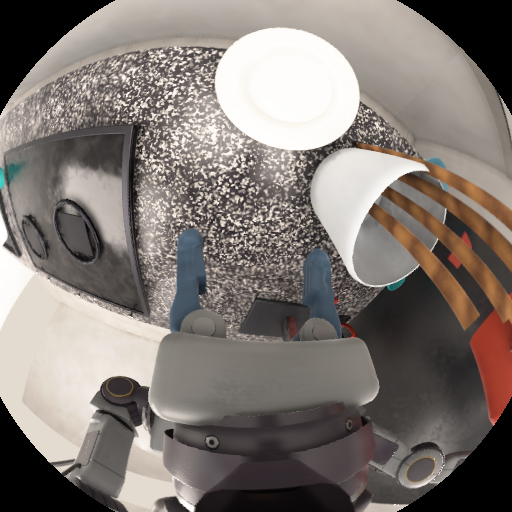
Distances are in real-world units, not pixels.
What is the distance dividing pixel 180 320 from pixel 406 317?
30.71 inches

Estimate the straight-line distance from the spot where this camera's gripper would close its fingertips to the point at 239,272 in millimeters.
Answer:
352

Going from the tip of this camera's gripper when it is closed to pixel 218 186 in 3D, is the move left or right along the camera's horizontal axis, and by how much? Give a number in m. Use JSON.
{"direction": "left", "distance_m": 0.074}

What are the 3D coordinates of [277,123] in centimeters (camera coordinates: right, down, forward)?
(3.7, -22.8, 24.3)

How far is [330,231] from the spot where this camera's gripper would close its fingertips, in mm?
179

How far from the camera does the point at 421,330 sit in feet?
1.303

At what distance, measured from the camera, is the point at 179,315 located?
0.064 meters

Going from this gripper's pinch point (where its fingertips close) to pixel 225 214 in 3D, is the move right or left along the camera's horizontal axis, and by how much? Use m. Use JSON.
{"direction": "left", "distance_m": 0.065}

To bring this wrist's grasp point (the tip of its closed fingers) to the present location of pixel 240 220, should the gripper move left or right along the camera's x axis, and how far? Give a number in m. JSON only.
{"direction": "left", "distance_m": 0.034}

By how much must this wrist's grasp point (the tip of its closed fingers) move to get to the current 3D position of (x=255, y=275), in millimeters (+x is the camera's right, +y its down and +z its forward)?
(-1, 57, 355)

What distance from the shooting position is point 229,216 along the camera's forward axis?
1.203 feet

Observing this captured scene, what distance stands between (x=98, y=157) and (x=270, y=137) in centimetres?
36.7

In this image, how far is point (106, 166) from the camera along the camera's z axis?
246mm

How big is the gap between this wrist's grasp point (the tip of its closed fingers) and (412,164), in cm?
20.9

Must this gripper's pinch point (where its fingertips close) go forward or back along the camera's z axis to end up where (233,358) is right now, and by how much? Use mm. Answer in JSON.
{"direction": "back", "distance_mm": 82}

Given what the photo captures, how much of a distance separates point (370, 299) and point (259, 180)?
630 mm

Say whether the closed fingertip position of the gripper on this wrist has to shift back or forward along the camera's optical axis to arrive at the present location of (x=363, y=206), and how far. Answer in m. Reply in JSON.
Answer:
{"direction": "forward", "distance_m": 0.040}

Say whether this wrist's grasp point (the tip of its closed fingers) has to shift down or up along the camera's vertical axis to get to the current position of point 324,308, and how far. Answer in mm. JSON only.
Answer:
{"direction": "down", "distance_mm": 31}

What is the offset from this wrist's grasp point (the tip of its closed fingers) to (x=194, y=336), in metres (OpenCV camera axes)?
(-0.018, 0.027, -0.078)

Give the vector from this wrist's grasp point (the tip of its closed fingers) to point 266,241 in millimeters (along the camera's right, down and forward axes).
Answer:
(24, -30, 288)
